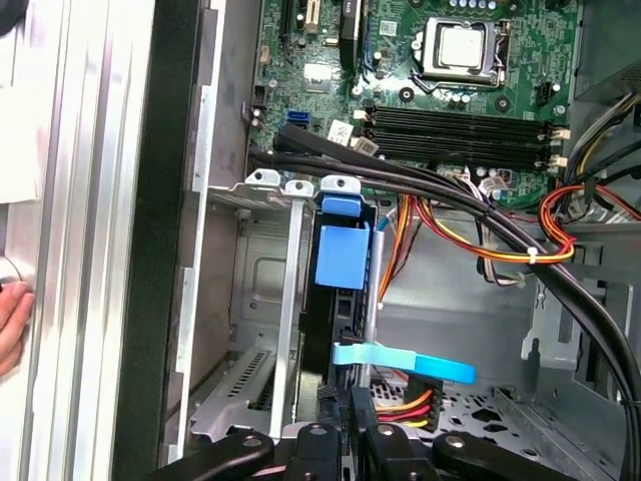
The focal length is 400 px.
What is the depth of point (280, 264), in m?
0.331
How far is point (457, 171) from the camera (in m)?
0.293
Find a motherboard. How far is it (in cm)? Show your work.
Position in the image: (455, 87)
Edge pixels: (256, 78), (567, 106)
Size in pixels = √((567 − 256)² + (106 − 78)²) = 312 px
Actual size ≈ 24.6 cm
Distance = focal length × actual size / size in pixels = 400 × 24.6 / 312 = 31.5 cm
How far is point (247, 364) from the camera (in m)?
0.283
